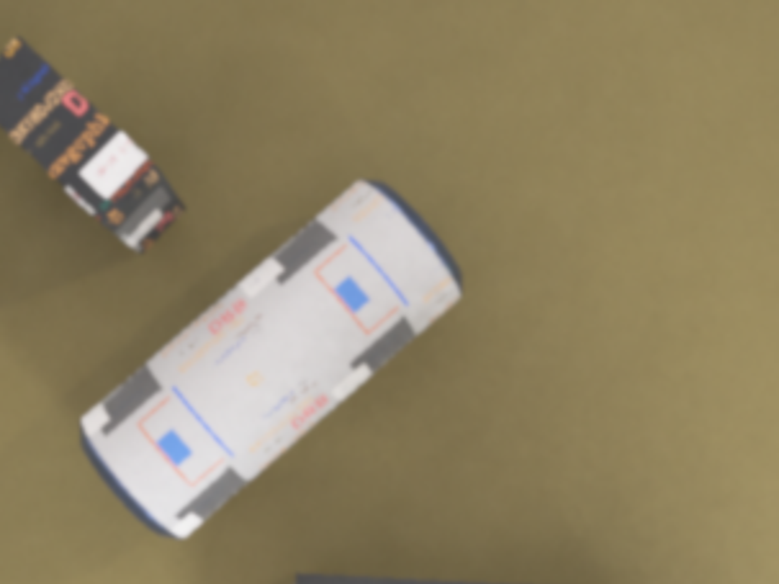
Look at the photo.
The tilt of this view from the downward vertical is 6 deg.
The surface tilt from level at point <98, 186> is 0 deg.
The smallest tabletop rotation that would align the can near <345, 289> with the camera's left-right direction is 41 deg.
